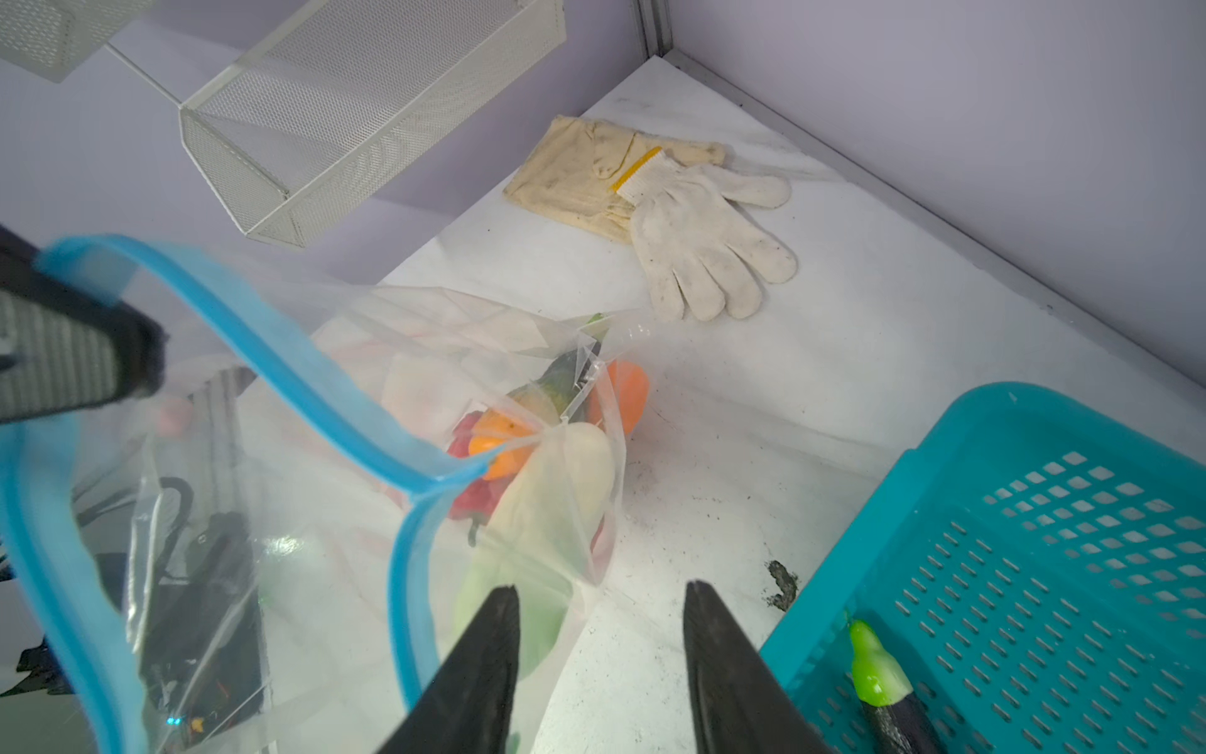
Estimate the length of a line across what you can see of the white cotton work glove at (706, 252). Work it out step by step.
True size ≈ 15.6 cm
Edges: (699, 165), (713, 318)
Size in the image = √((713 − 699)² + (318 − 165)²) = 154 px
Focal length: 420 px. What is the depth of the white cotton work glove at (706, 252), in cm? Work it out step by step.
Distance from the camera = focal length × true size ÷ size in the image = 420 × 15.6 ÷ 154 = 42.5 cm
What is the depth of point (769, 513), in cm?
32.0
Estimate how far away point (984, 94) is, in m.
0.293
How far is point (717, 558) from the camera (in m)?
0.320
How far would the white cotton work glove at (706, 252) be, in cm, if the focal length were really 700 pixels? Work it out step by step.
Distance from the camera = focal length × true size ÷ size in the image = 700 × 15.6 ÷ 154 = 70.9 cm
